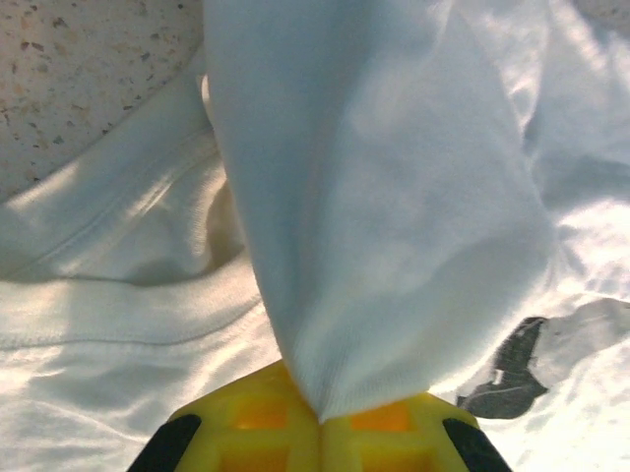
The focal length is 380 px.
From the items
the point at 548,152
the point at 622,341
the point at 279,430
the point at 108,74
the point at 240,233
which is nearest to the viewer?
the point at 279,430

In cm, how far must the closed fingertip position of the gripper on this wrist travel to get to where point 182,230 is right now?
7.2

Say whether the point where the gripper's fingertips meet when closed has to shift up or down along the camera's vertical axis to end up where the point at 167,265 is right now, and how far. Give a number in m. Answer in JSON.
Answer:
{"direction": "up", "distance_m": 0.024}

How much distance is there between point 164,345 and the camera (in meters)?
0.14

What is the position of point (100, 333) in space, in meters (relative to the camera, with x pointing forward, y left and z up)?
(0.130, 0.073, -0.034)

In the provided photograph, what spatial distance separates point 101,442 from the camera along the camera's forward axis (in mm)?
136

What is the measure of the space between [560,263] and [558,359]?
6.9 cm

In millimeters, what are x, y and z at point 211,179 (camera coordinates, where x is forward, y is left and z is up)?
(135, 36, 20)

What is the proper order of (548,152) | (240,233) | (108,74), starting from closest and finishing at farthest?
(108,74) < (240,233) < (548,152)

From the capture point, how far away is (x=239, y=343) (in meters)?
0.15

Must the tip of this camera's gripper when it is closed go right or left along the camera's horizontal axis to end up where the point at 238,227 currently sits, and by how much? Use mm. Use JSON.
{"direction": "left", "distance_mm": 29}

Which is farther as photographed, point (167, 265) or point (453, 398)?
point (453, 398)

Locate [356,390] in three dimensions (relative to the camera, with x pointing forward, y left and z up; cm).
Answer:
(7.0, -0.8, -2.9)

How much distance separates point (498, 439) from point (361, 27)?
229 mm

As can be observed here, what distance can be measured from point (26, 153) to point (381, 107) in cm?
11.3

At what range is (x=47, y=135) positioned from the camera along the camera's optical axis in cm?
11.4

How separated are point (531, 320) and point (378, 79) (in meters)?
0.16

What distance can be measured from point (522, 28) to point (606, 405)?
0.821 ft

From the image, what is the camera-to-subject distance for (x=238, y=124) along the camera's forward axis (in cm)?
12.0

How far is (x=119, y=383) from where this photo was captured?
0.443ft

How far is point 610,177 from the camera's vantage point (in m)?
0.21

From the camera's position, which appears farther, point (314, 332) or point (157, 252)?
point (157, 252)

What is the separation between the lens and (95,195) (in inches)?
4.80

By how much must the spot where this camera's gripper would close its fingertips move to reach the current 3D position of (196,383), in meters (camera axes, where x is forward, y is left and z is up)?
(0.053, 0.047, -0.023)

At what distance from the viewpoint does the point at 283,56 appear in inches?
5.03

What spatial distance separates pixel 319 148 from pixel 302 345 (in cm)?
6.2
